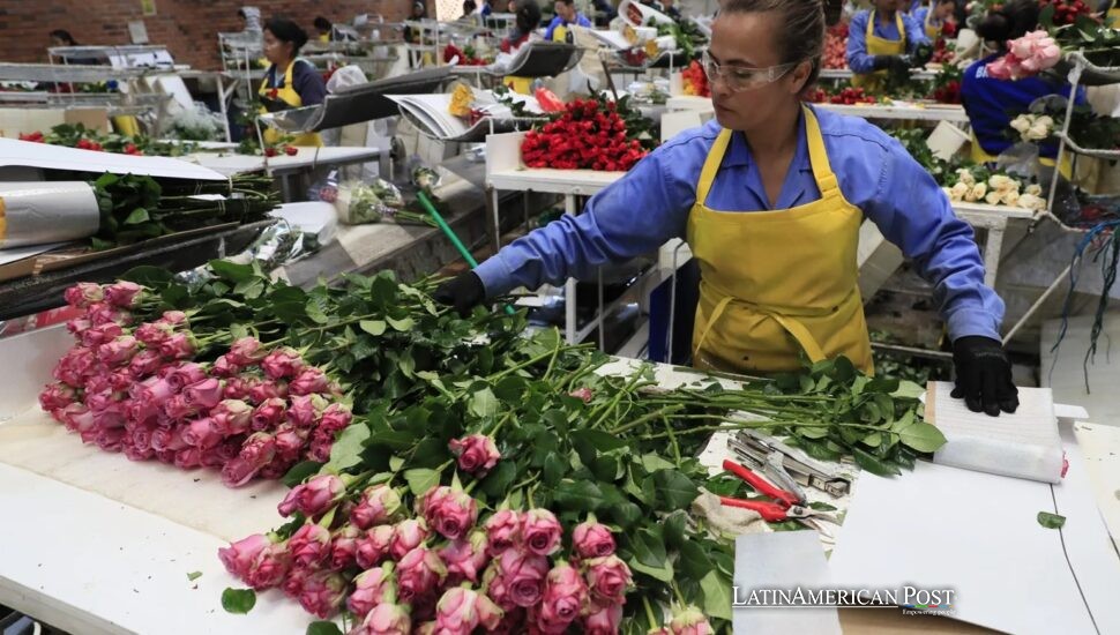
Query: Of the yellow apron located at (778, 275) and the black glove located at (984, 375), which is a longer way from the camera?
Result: The yellow apron lies farther out.
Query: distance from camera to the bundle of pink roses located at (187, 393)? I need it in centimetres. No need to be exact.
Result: Approximately 130 cm.
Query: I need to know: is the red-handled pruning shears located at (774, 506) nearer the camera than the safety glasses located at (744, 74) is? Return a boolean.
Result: True
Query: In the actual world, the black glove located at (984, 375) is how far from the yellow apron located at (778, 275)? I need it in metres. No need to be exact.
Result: About 0.44 m.
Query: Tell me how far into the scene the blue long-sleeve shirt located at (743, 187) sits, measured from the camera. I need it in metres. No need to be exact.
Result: Close to 1.76 m.
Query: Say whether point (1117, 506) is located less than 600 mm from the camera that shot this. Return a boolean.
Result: False
